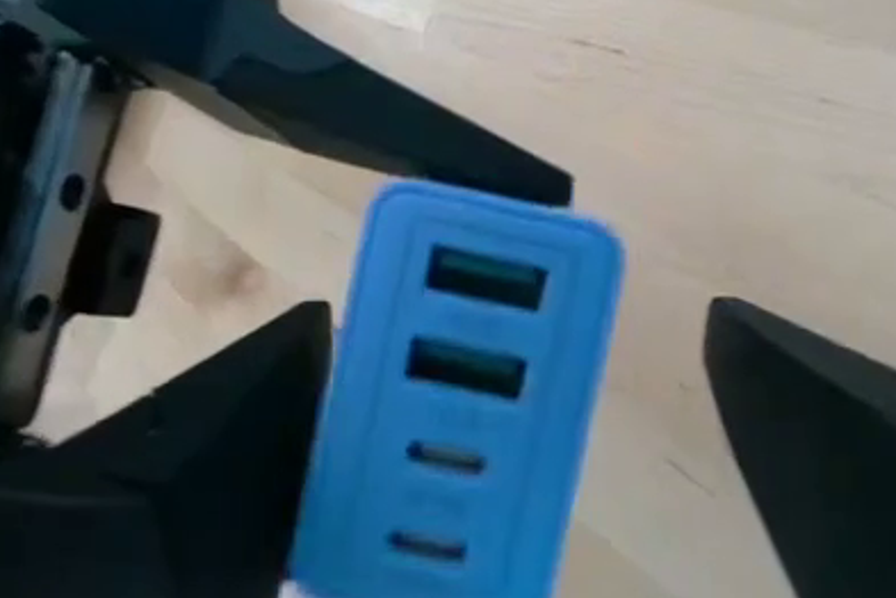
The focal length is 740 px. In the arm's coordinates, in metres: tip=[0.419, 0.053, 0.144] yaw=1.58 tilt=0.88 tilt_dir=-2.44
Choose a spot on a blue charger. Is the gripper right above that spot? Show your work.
Blue charger: at (443, 398)
Where the gripper would land: (528, 333)
Gap right in the picture ≈ 0.009 m (as if seen from straight overhead; perspective puts the point's pixel left of the landing spot)
Gap up in the picture ≈ -0.010 m
Picture right, in the arm's axes = (cos(yaw), sin(yaw)) = (cos(1.58), sin(1.58)) = (-0.009, 1.000)
Picture up, in the arm's axes = (-sin(yaw), cos(yaw)) = (-1.000, -0.009)
Move = gap right · picture right + gap up · picture up = 0.009 · (-0.009, 1.000) + (-0.010) · (-1.000, -0.009) = (0.010, 0.009) m
Goal = tip + move = (0.419, 0.053) + (0.010, 0.009) = (0.429, 0.062) m
Length of the move = √(0.010² + 0.009²) = 0.013 m
Lined up (within 0.02 m)? 0.013 < 0.02, so yes
